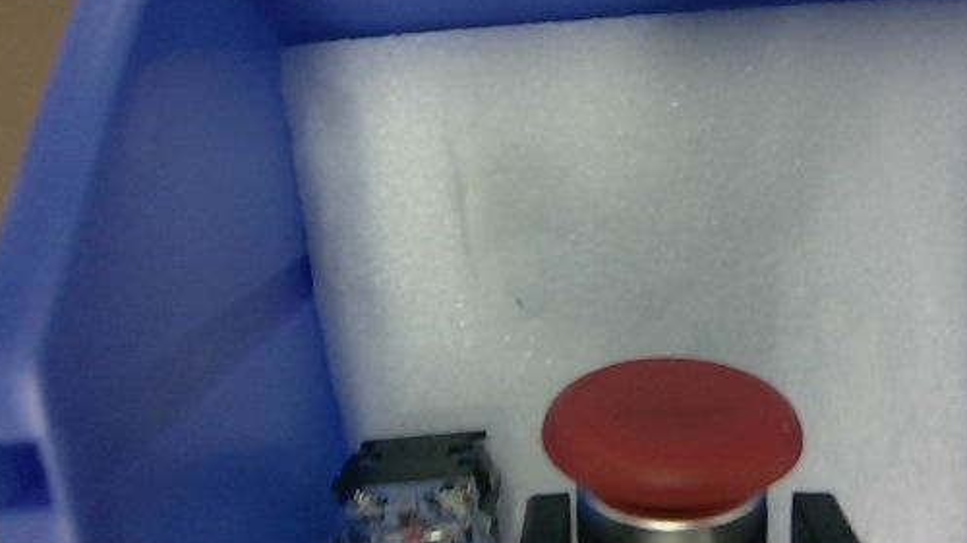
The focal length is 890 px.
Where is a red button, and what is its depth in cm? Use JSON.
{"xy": [668, 437], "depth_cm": 14.1}
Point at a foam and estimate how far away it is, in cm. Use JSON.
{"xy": [548, 203], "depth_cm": 22.4}
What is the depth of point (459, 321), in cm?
22.7
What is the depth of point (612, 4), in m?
0.212
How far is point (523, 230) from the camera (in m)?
0.225
